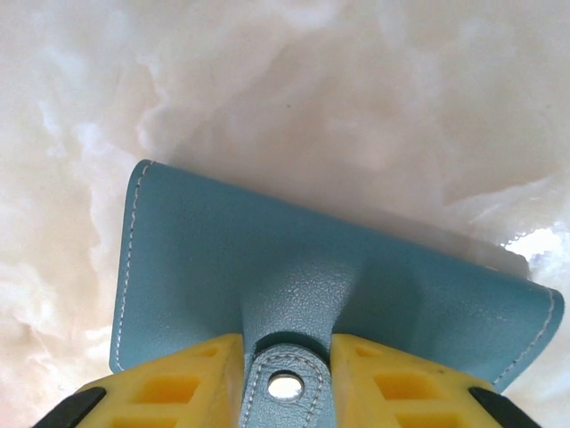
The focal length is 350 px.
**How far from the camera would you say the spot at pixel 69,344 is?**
roughly 12.9 centimetres

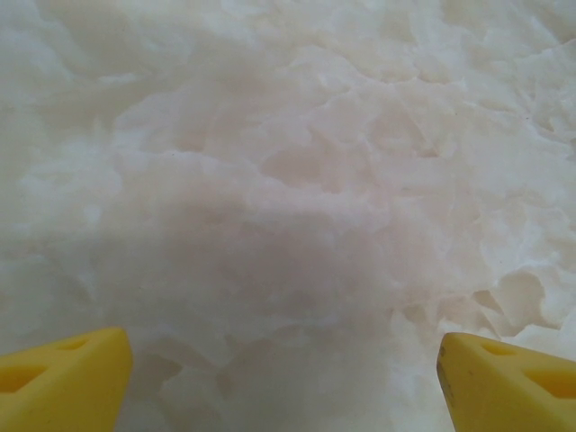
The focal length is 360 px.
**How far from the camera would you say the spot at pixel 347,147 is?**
roughly 15.6 centimetres

